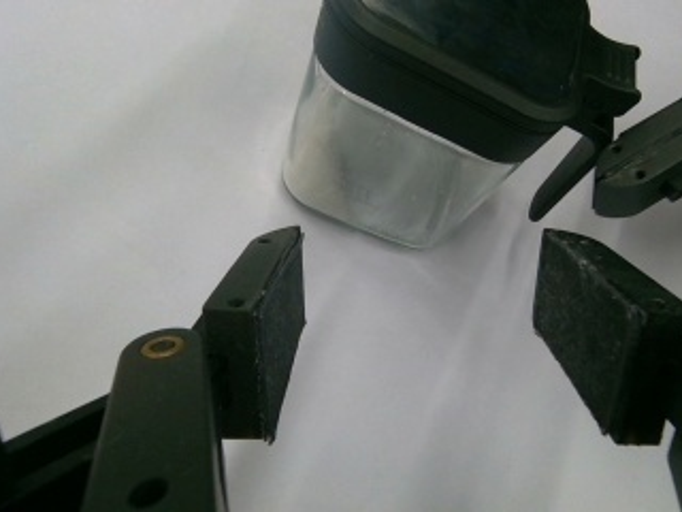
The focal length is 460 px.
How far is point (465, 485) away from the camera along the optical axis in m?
0.157

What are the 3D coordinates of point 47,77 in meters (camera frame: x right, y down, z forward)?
(-0.109, -0.067, 0.181)

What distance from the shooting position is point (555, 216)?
219 millimetres

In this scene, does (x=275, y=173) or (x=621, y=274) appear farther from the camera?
(x=275, y=173)

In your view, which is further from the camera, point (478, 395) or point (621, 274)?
point (478, 395)

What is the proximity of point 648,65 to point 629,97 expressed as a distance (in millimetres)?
224

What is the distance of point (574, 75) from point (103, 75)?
0.560 ft

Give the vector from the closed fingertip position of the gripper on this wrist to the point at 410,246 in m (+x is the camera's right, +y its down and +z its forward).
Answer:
(0.010, -0.006, 0.076)

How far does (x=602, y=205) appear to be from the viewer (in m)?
0.147

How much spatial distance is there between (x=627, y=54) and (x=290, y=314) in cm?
12.7

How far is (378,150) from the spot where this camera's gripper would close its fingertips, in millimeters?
50

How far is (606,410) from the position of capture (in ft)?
0.245

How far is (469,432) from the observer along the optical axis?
165mm

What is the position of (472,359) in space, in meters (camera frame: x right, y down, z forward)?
(0.051, 0.040, 0.176)

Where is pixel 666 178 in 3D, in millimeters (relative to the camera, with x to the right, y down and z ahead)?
(101, -24, 135)

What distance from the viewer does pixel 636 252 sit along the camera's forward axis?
8.83 inches

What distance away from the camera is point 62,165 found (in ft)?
0.551

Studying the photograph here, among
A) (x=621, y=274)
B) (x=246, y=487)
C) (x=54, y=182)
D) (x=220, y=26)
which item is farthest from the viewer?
(x=220, y=26)

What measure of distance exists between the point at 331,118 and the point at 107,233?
0.281ft

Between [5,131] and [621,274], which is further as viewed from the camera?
[5,131]

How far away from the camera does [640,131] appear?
0.142m

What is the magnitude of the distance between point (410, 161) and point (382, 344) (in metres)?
0.068

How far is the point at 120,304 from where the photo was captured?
154mm

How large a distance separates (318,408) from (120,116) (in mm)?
131

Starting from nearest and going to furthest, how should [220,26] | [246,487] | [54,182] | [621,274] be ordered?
[621,274]
[246,487]
[54,182]
[220,26]

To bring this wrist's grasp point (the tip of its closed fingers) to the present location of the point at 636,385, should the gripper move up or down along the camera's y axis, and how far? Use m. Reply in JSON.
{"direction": "down", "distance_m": 0.018}

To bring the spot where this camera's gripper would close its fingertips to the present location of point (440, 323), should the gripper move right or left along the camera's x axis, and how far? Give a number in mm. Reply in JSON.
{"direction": "right", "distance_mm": 21}
